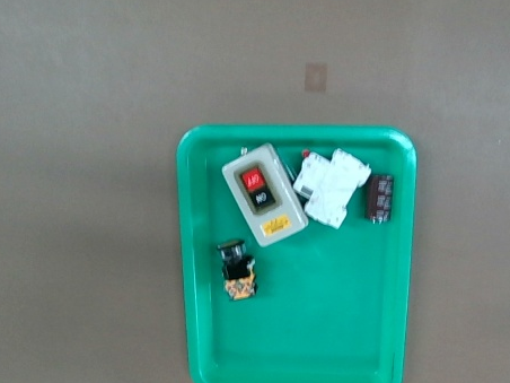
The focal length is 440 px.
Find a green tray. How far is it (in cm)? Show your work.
Position in the image: (319, 336)
Edges: (183, 259), (410, 265)
Size in pixels = √((410 - 183)² + (265 - 259)²) = 227 px
Real size ≈ 26.4 cm
Depth = focal length · real size / size in pixels = 440 · 26.4 / 227 = 51.2 cm
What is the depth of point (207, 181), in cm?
51.3
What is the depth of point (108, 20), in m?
0.481
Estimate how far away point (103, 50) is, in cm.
48.9
